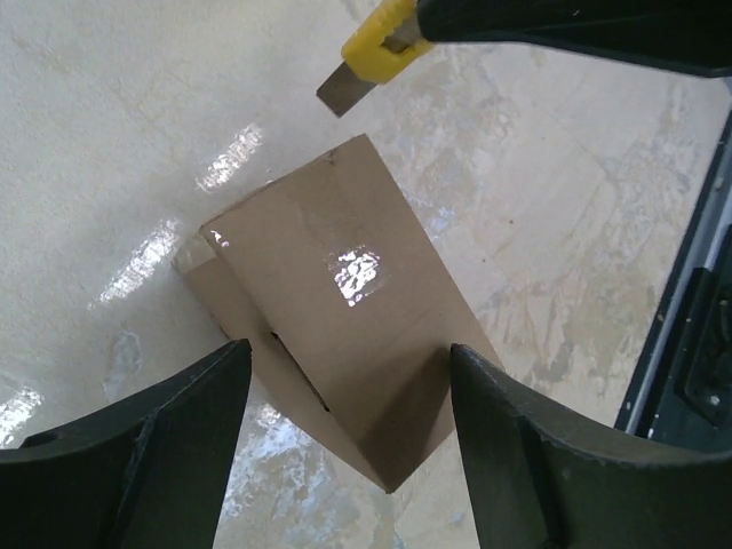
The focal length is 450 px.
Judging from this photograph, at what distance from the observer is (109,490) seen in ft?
0.221

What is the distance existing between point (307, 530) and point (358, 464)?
0.416 ft

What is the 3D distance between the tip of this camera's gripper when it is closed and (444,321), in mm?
34

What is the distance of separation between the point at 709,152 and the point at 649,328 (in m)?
0.214

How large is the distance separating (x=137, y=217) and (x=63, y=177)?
3.4 cm

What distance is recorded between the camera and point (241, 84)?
0.785 feet

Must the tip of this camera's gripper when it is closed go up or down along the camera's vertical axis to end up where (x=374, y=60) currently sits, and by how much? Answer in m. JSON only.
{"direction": "up", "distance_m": 0.098}

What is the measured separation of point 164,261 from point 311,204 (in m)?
0.120

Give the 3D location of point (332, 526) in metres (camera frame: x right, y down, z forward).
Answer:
(-0.023, 0.139, 0.247)

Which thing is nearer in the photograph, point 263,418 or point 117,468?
point 117,468

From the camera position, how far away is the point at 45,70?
0.653ft

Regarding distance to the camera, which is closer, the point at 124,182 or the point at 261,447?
the point at 124,182

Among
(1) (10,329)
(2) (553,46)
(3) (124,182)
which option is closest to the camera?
(2) (553,46)

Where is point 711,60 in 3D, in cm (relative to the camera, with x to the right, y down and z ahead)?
(7.9, -5.1, 10.3)

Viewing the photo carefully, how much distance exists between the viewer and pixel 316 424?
0.538ft

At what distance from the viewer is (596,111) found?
1.232ft

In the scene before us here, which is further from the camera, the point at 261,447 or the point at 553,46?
the point at 261,447

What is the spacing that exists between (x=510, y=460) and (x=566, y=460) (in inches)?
1.00

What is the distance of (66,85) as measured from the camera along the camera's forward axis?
0.203 metres

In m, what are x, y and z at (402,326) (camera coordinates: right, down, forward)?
(0.009, 0.016, 0.144)

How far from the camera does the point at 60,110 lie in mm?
201

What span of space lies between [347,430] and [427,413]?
2.9cm

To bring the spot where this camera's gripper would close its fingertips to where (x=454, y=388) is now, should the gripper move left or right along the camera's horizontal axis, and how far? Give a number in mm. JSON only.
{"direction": "right", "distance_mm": 33}

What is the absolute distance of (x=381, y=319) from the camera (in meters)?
0.141

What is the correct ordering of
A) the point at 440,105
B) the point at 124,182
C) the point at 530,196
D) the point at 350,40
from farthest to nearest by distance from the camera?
the point at 530,196
the point at 440,105
the point at 124,182
the point at 350,40

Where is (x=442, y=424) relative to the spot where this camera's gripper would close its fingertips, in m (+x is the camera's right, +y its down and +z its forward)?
(0.031, 0.025, 0.001)

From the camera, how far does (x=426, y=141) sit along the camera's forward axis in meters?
0.292
